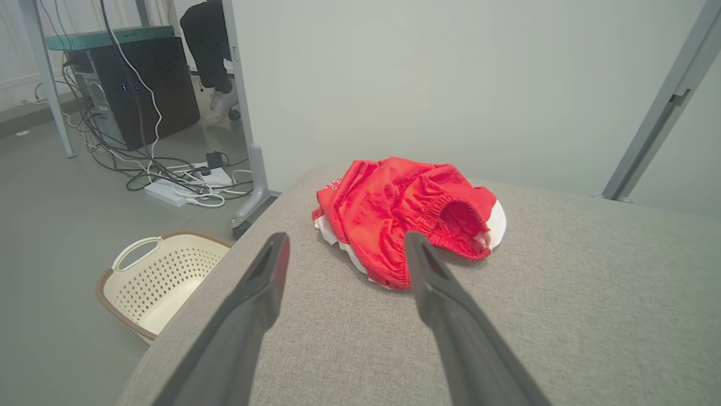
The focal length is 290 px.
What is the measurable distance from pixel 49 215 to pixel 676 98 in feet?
6.167

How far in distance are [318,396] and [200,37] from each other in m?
1.601

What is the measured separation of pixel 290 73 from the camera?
765 millimetres

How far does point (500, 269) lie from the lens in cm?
29.8

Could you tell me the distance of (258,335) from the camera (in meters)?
0.070

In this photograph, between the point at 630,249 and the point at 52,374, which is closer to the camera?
the point at 630,249

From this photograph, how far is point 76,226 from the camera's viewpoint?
96.9 centimetres

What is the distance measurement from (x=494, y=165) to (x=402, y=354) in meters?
0.640

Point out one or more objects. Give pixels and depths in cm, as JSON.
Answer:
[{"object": "green-topped desk", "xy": [149, 33], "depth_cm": 141.1}, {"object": "black computer tower", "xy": [142, 92], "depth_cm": 145.2}]

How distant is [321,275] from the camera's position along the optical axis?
0.968 feet

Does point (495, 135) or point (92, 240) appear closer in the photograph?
point (495, 135)

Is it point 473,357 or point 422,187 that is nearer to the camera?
point 473,357

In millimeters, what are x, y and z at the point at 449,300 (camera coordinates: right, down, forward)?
(23, 25, 73)

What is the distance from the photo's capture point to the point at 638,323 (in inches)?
9.67

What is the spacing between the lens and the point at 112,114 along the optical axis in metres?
1.334

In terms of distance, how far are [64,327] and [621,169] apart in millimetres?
1404

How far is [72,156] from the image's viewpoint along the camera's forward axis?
1.383 m

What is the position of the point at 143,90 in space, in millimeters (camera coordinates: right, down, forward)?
(-1104, -574, 1456)
